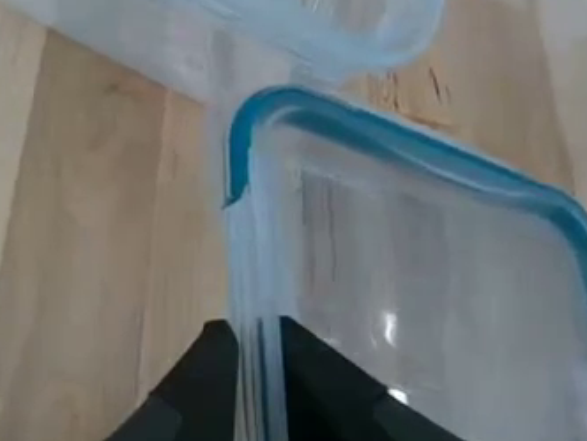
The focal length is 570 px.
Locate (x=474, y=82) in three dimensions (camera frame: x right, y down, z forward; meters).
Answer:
(0.078, -0.061, 0.272)

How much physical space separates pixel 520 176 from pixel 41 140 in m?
0.178

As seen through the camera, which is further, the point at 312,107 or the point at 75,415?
the point at 312,107

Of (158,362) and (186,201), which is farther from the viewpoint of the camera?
(186,201)

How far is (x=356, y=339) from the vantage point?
0.189 metres

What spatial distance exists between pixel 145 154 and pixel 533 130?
17.7 centimetres

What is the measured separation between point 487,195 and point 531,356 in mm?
61

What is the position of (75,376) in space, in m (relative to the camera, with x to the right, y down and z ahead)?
(-0.061, 0.044, 0.151)

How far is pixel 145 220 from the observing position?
0.588ft

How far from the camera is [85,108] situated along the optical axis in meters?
0.185

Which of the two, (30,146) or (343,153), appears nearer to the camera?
(30,146)

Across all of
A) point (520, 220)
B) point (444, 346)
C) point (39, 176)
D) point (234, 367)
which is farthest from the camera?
point (520, 220)

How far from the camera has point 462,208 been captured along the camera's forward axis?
0.229 meters

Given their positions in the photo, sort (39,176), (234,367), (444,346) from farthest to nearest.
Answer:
(444,346) → (39,176) → (234,367)

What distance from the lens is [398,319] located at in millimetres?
199

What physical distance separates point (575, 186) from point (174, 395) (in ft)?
0.807

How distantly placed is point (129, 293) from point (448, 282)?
0.372 ft

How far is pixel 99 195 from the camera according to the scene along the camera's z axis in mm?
176

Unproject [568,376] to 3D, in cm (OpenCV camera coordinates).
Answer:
(9.8, 5.7, 22.2)

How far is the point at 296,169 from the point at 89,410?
10.2 cm

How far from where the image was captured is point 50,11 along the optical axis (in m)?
0.189

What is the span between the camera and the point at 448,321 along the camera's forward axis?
0.683ft

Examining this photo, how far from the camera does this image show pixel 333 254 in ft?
0.643
